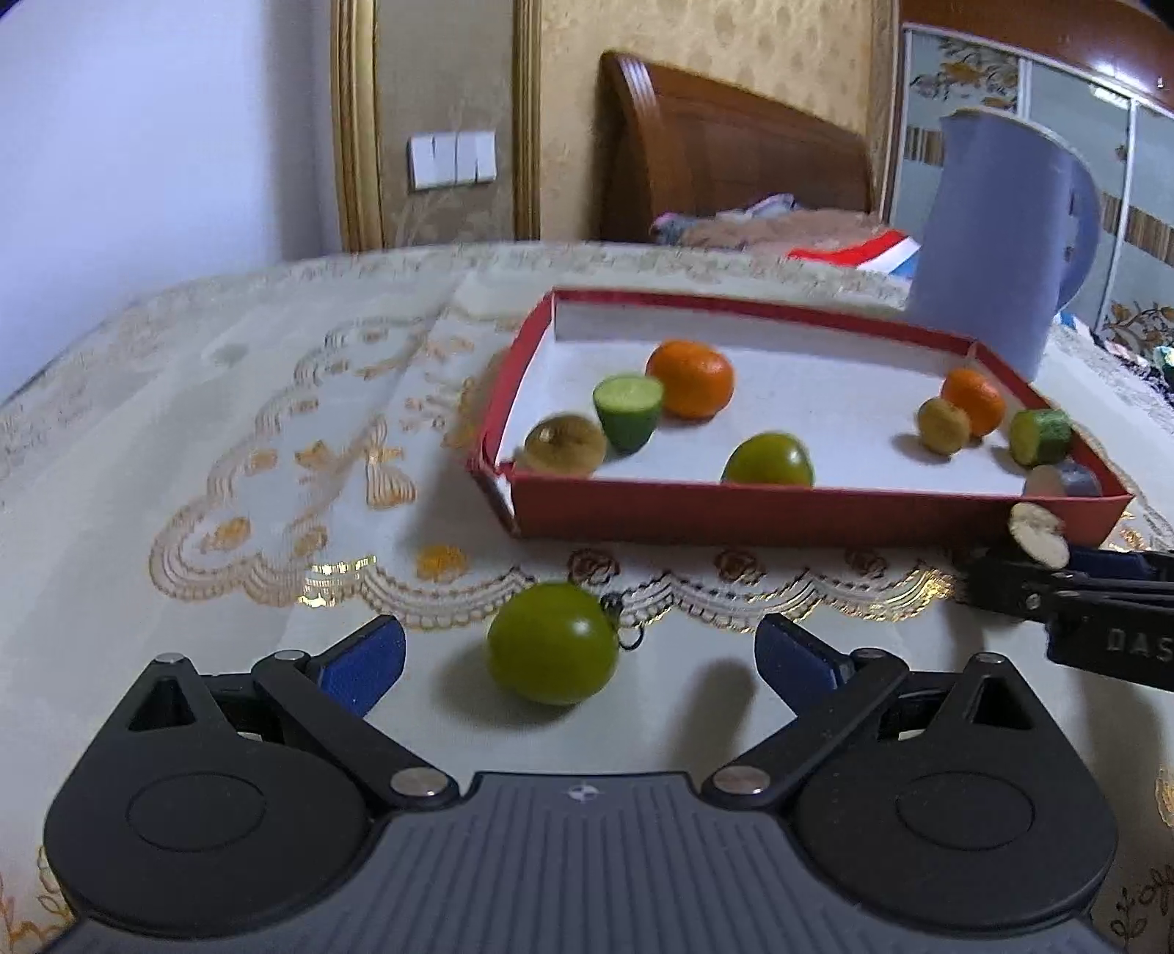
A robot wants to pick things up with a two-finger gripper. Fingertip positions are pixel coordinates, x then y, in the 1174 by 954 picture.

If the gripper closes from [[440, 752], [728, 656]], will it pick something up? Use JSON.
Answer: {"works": false, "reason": "slips"}

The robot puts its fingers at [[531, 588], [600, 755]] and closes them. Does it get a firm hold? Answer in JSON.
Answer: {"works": true}

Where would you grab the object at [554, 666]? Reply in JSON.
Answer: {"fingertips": [[518, 572], [604, 783]]}

